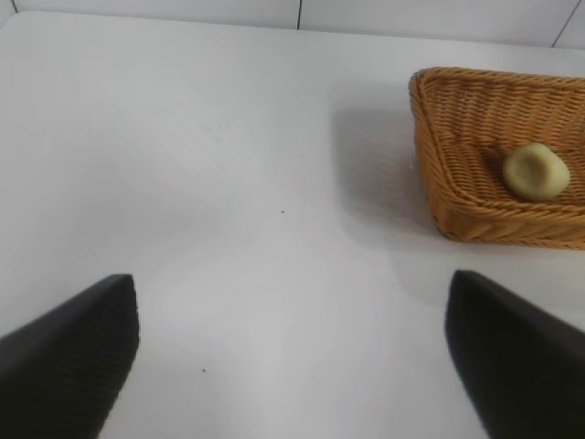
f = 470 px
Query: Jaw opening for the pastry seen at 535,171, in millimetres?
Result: Approximately 63 mm.
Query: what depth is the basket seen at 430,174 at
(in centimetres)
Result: Looks like 42.8 cm.
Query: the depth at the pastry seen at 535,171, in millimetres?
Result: Approximately 475 mm.
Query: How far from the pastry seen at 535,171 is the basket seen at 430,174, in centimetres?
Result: I get 12.6 cm.
